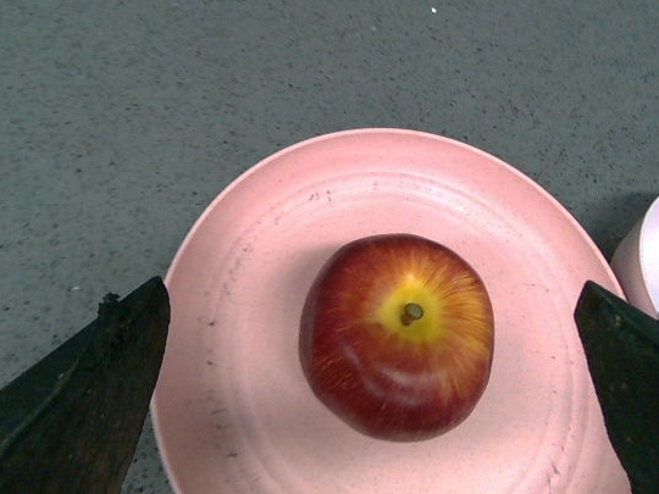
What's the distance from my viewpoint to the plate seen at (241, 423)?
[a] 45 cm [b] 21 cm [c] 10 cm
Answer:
[b] 21 cm
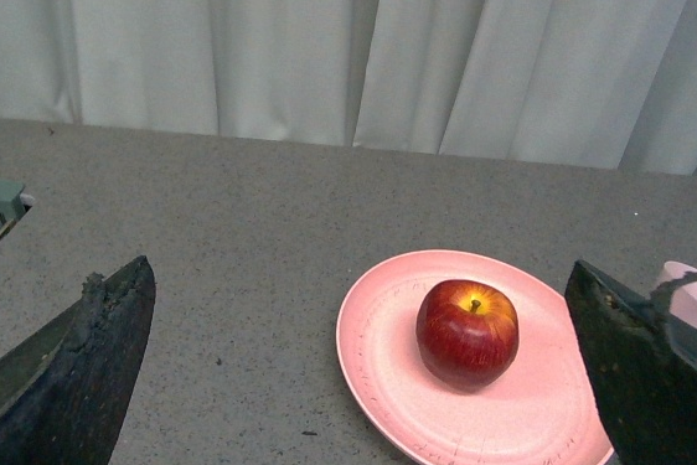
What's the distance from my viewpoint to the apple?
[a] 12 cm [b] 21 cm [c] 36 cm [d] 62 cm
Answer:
[c] 36 cm
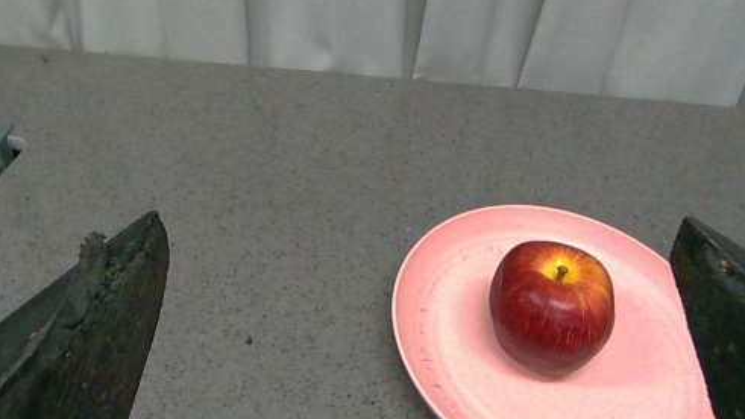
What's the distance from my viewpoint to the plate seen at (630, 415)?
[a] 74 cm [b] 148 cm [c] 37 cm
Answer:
[c] 37 cm
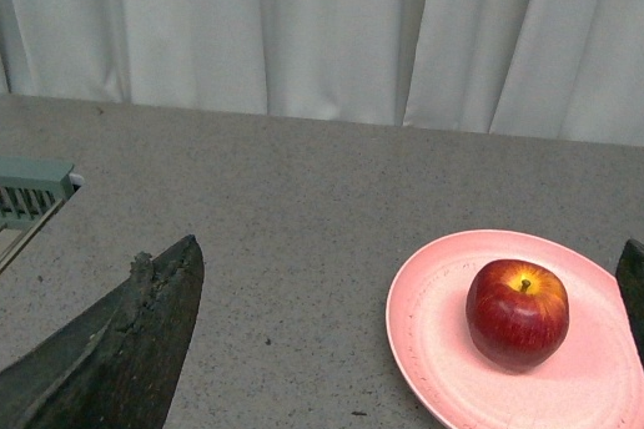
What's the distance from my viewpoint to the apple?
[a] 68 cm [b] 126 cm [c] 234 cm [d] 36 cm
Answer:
[d] 36 cm
